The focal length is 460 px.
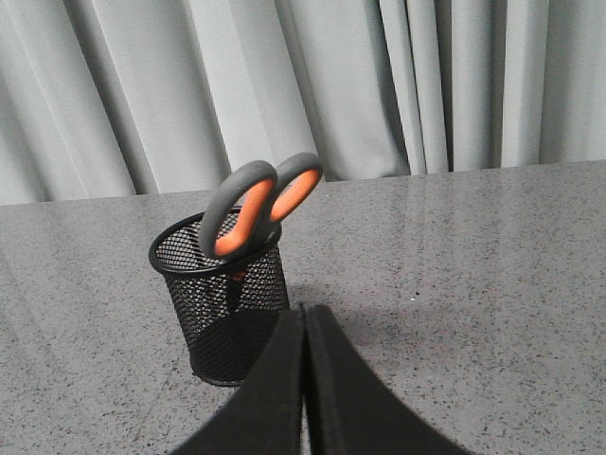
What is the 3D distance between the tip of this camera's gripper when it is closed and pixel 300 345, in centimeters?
2.6

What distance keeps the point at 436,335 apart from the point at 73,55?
58.1 cm

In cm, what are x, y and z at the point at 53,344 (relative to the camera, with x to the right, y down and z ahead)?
(-21.0, 10.5, 38.9)

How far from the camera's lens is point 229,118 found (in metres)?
0.629

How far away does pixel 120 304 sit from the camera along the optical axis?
42.7 cm

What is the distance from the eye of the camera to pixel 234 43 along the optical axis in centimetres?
57.5

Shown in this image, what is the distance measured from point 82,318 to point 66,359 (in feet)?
0.178

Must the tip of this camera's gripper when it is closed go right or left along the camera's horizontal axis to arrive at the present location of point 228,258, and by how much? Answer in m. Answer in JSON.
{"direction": "left", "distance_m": 0.046}

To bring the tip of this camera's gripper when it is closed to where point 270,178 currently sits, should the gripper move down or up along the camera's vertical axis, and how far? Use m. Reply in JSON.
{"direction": "up", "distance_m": 0.051}

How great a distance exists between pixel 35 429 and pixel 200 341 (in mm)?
124

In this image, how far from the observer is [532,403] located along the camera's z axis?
0.891ft

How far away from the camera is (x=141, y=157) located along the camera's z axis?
2.292 ft

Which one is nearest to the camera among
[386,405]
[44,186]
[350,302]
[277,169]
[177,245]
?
[386,405]

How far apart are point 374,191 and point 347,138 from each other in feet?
0.366

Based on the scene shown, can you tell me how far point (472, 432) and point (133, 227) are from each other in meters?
0.453

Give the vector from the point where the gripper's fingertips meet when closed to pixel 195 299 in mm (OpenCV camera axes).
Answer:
(-69, 18, 169)

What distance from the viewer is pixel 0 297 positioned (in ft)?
1.541

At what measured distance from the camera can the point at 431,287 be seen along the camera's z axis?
0.383 metres

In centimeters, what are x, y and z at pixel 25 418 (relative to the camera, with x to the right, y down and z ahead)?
(-19.3, 13.7, 31.9)

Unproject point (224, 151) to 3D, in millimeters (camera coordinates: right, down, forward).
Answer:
(-120, -98, 681)

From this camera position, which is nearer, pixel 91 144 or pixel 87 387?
pixel 87 387

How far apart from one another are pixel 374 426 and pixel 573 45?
592 mm

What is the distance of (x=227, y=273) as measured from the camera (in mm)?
277

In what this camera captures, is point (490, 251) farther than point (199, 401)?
Yes

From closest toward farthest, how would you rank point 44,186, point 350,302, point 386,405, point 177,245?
point 386,405, point 177,245, point 350,302, point 44,186

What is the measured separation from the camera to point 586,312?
33.1 centimetres

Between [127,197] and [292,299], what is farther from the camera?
[127,197]
